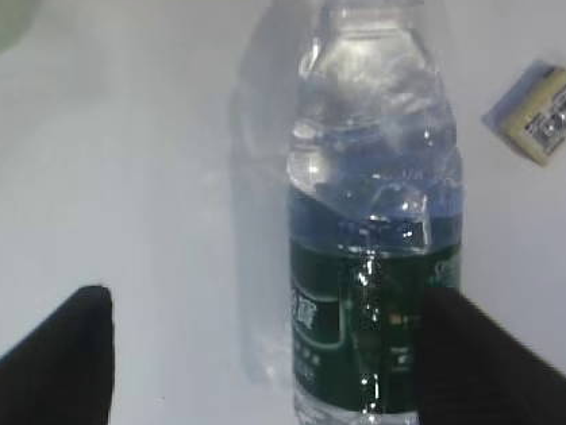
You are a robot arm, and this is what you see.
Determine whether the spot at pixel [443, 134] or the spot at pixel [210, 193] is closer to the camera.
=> The spot at pixel [443, 134].
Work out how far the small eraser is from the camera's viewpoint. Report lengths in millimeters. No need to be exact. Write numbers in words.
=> Two hundred fifty-one millimetres.
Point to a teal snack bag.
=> Can't see any teal snack bag.
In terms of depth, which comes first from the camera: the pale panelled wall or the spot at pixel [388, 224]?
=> Pale panelled wall not visible.
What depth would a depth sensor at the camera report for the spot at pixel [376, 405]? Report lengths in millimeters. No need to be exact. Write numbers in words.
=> Two hundred twenty-seven millimetres.
